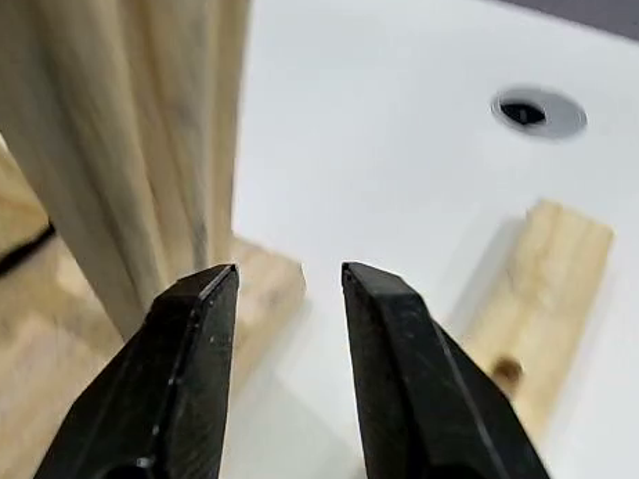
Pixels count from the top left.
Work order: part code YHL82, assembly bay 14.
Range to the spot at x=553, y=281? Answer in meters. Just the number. 0.182
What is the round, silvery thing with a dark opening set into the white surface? It looks like a cable hole or grommet in the tabletop.
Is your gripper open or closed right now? It is open.
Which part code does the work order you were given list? The work order lists part code YHL82.
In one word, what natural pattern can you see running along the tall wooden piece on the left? Grain
